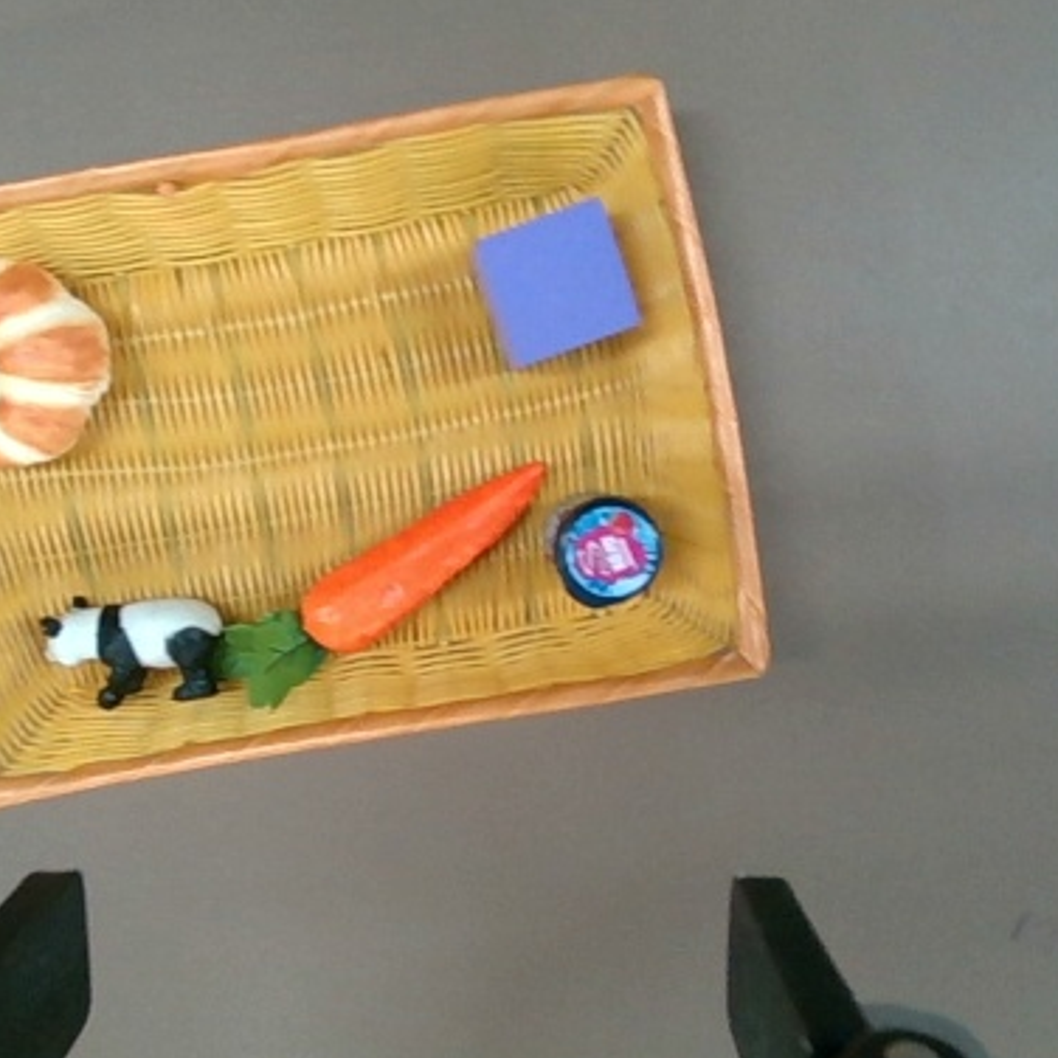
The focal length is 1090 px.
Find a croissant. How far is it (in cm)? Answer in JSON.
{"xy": [37, 336], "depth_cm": 50.6}
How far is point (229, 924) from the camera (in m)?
0.586
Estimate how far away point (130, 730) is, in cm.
54.3
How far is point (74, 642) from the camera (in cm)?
54.2
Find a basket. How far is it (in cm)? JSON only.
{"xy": [313, 384], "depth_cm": 55.9}
